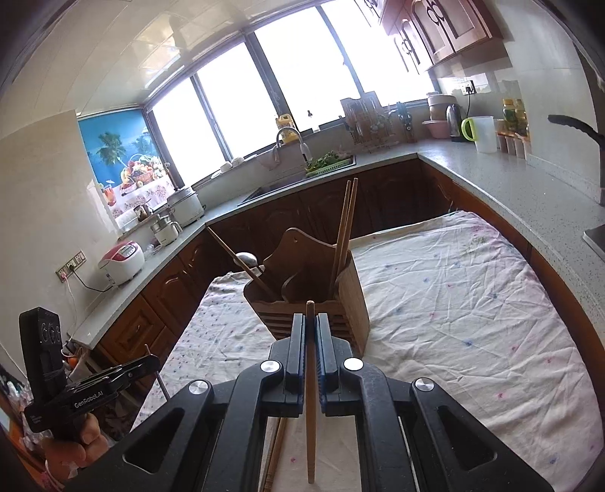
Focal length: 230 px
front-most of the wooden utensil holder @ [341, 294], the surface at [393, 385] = surface at [393, 385]
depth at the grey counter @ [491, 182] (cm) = 47.5
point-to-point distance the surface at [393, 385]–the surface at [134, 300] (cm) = 122.2
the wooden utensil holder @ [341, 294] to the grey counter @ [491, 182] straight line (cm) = 58.7
